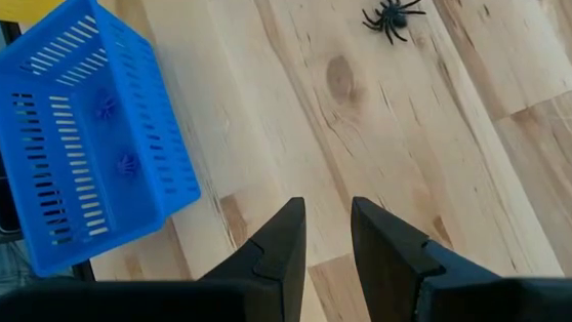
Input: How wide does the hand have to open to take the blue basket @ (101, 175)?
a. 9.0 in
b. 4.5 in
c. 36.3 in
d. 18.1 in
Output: b
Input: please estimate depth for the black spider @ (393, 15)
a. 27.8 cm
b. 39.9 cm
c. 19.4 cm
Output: c
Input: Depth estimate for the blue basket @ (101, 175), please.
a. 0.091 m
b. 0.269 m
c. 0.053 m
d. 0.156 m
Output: b
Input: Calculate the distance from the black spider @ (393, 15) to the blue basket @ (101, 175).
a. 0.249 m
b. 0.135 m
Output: a
